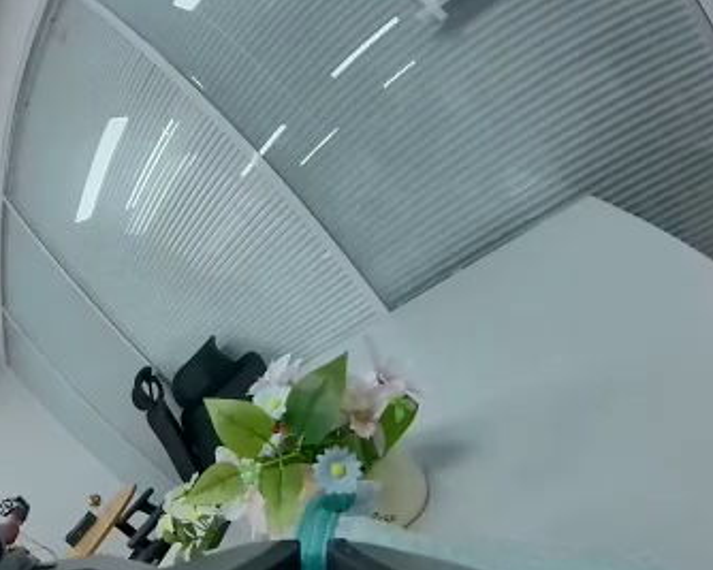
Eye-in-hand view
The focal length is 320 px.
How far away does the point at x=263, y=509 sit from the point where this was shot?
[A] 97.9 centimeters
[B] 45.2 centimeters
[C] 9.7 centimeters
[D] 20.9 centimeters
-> [D] 20.9 centimeters
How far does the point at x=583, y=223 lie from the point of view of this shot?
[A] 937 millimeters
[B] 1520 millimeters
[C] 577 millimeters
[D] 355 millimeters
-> [C] 577 millimeters
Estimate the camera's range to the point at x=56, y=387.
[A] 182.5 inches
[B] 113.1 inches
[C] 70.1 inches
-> [C] 70.1 inches
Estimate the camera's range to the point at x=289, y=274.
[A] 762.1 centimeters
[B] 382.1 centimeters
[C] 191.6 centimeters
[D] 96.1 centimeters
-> [D] 96.1 centimeters
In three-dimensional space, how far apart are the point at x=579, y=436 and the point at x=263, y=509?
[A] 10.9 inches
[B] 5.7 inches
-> [A] 10.9 inches
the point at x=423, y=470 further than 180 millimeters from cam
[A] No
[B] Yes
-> [B] Yes
